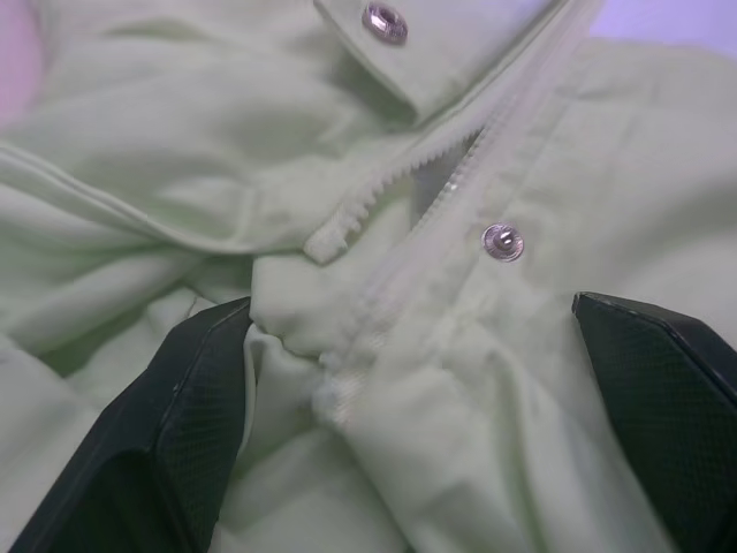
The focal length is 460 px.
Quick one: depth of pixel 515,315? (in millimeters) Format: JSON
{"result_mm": 96}
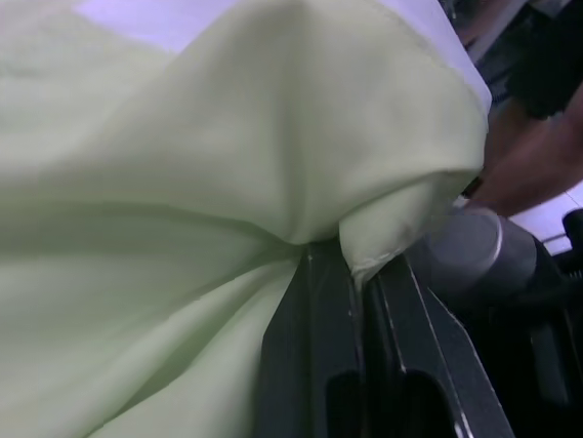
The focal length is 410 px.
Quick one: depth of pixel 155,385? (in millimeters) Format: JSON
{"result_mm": 78}
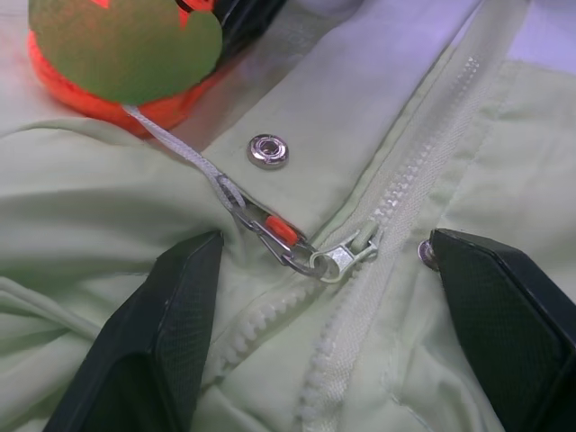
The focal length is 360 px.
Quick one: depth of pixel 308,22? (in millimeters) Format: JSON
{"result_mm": 139}
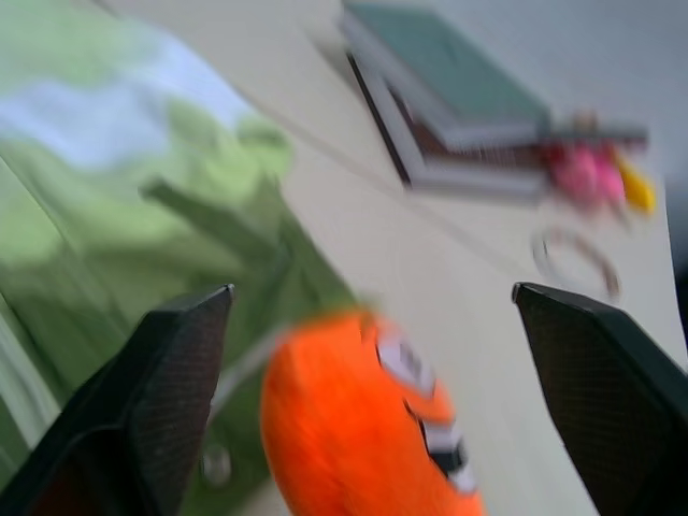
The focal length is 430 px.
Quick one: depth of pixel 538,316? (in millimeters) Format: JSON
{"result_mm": 93}
